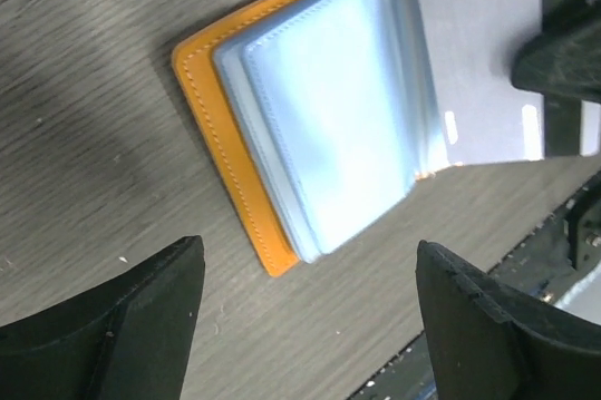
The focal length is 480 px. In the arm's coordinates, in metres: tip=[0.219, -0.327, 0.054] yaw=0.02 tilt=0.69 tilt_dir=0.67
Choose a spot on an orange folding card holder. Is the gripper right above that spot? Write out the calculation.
Orange folding card holder: at (193, 62)
Where the gripper would land: (256, 205)
Offset right in the image ≈ -0.019 m
Offset up in the image ≈ 0.053 m
Image right, in the arm's axes = (cos(yaw), sin(yaw)) = (cos(0.02), sin(0.02)) = (1.000, 0.020)
Image up, in the arm's axes = (-sin(yaw), cos(yaw)) = (-0.020, 1.000)
Move = offset right × image right + offset up × image up = -0.019 × (1.000, 0.020) + 0.053 × (-0.020, 1.000) = (-0.020, 0.053) m
New position = tip + move = (0.219, -0.327) + (-0.020, 0.053) = (0.199, -0.274) m
Distance to move = √((-0.020)² + 0.053²) = 0.057 m
Lined up (within 0.02 m)? 0.057 ≥ 0.02, so no
